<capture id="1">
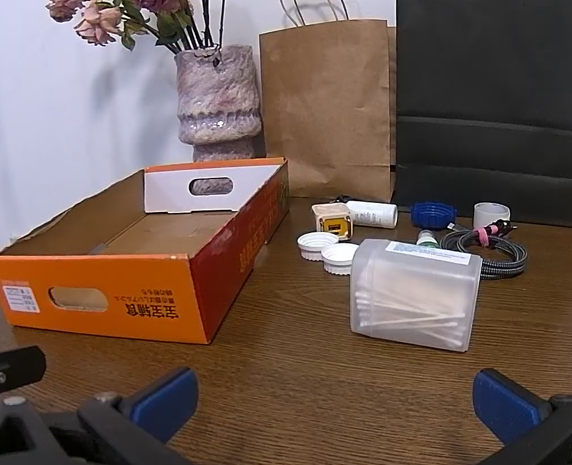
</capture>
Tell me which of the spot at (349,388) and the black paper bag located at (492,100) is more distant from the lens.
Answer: The black paper bag located at (492,100)
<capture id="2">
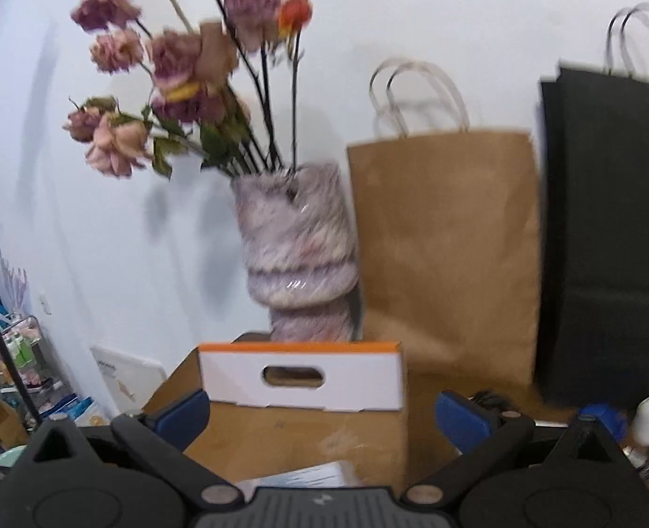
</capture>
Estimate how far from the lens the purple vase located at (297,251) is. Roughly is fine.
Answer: About 356 millimeters
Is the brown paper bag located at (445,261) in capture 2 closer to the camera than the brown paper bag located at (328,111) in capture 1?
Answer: Yes
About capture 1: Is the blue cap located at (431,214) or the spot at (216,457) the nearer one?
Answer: The spot at (216,457)
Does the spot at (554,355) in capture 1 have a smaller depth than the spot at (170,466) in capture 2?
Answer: No
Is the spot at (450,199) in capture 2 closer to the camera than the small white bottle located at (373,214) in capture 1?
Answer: Yes
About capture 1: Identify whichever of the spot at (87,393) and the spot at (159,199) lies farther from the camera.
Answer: The spot at (159,199)
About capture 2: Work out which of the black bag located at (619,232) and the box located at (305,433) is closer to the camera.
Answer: The black bag
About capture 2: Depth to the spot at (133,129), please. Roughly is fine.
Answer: About 307 millimeters
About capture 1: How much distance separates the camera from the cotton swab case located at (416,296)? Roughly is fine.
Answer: About 263 millimeters
